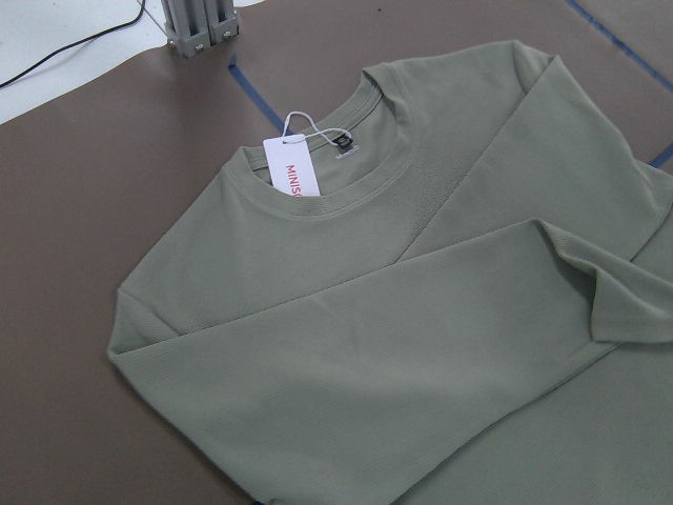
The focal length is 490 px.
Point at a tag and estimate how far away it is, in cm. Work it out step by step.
Pixel: (290, 165)
Endpoints: (270, 172), (311, 162)
Size in the image = √((311 − 270)² + (172 − 162)²) = 42 px
Physical size ≈ 4.0 cm
Distance = focal length × physical size / size in the image = 490 × 4.0 / 42 = 46.7 cm
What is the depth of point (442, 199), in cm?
46.4
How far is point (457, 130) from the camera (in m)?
0.496
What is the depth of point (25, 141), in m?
0.442
